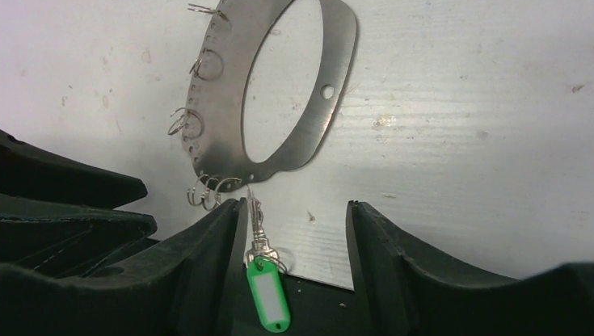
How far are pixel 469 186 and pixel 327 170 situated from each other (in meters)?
0.078

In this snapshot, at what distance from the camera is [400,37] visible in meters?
0.197

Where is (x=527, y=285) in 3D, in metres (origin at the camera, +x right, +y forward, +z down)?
(0.026, 0.039, 0.013)

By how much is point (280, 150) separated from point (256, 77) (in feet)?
0.180

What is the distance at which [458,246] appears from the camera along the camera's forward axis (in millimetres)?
178

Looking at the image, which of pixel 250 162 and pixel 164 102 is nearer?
pixel 250 162

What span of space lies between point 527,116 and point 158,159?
0.246 metres

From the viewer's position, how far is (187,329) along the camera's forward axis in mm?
84

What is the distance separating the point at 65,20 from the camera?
1.124 feet

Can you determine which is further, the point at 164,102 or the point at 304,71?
the point at 164,102

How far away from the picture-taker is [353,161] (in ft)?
0.674

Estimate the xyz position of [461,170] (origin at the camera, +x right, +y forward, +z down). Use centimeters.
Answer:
(8.5, 17.9, 0.1)

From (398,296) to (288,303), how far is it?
0.478 ft

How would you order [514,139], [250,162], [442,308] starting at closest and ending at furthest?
1. [442,308]
2. [514,139]
3. [250,162]

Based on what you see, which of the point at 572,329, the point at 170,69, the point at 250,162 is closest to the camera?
the point at 572,329

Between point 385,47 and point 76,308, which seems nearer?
point 76,308

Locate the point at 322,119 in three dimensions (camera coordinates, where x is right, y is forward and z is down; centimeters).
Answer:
(1.6, 21.5, -3.0)

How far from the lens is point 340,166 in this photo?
8.22 inches

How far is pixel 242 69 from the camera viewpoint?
0.801ft

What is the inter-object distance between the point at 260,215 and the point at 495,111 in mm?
149

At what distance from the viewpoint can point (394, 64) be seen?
19.8cm

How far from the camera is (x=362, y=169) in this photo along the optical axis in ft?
0.666

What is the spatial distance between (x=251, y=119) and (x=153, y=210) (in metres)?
0.110
